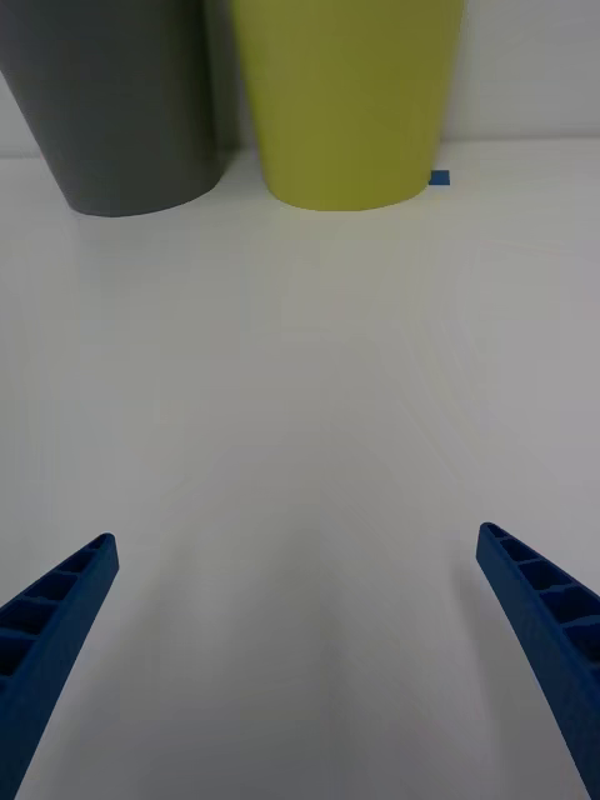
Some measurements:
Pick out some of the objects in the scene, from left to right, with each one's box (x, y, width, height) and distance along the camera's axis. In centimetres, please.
1. dark gray cup: [0, 0, 220, 216], 37.8 cm
2. yellow cup: [232, 0, 232, 210], 35.2 cm

